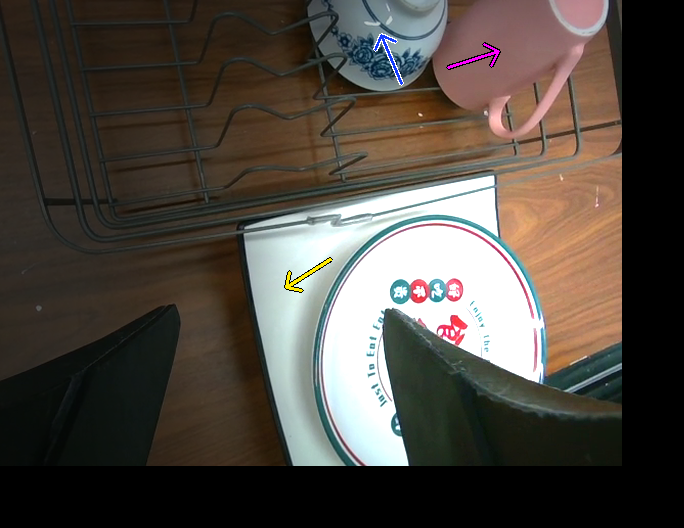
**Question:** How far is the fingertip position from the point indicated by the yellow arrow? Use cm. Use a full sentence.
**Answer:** The point indicated by the yellow arrow is located 10.5 centimetres from the end effector's fingertips.

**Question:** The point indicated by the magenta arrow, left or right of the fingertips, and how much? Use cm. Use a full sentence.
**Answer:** With respect to the gripper tips, the lateral displacement of the point indicated by the magenta arrow is 15.9 centimetres to the right.

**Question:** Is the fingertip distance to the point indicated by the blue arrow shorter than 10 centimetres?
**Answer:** No

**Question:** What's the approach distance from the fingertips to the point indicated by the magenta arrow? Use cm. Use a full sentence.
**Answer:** The approach depth from the fingertips to the point indicated by the magenta arrow is about 22.7 centimetres.

